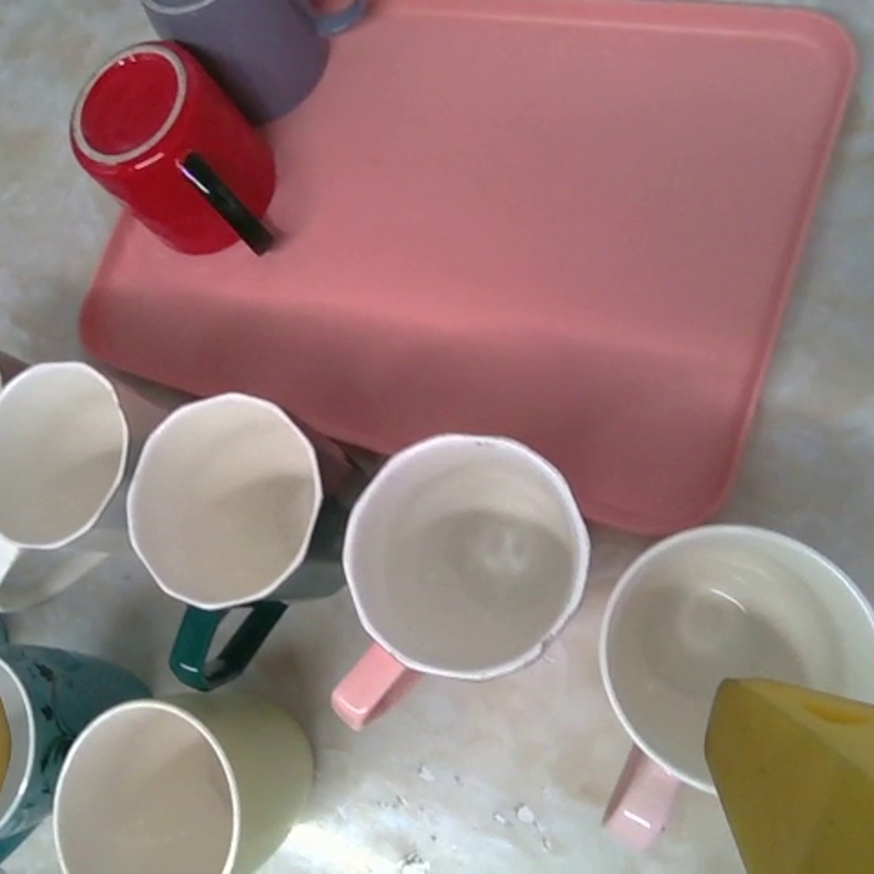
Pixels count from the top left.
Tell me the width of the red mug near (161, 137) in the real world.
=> Best guess: 7.9 centimeters.
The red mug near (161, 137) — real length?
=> Looks like 12.7 centimeters.
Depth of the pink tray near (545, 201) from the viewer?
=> Estimated at 37.5 centimeters.
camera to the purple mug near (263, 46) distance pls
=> Roughly 39.6 centimeters.
